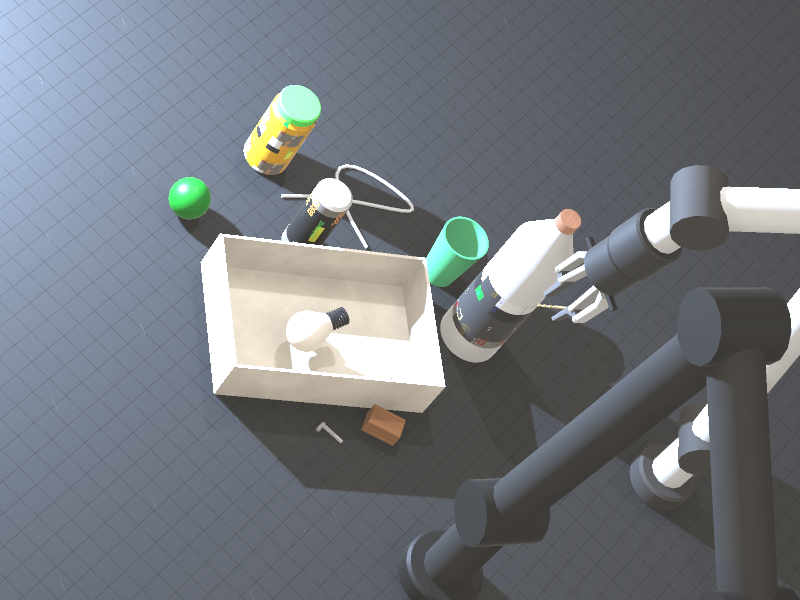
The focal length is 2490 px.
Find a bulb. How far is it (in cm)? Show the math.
Location: (314, 328)
Edges: (316, 312), (319, 346)
Span in pixels = sqrt((319 - 316)^2 + (346 - 312)^2) = 34 px
True span: about 4.5 cm
Depth = focal length * true span / span in pixels = 2490 * 4.5 / 34 = 329.6 cm
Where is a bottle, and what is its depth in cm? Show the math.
Location: (509, 287)
Edges: (490, 261), (539, 303)
Span in pixels = sqrt((539 - 490)^2 + (303 - 261)^2) = 65 px
True span: about 8.5 cm
Depth = focal length * true span / span in pixels = 2490 * 8.5 / 65 = 325.6 cm
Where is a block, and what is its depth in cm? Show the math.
Location: (383, 425)
Edges: (366, 416), (401, 433)
Span in pixels = sqrt((401 - 366)^2 + (433 - 416)^2) = 39 px
True span: about 5.2 cm
Depth = focal length * true span / span in pixels = 2490 * 5.2 / 39 = 332.0 cm
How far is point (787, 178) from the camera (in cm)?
387.7
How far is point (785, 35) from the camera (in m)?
4.042
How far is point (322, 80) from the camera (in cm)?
358.5
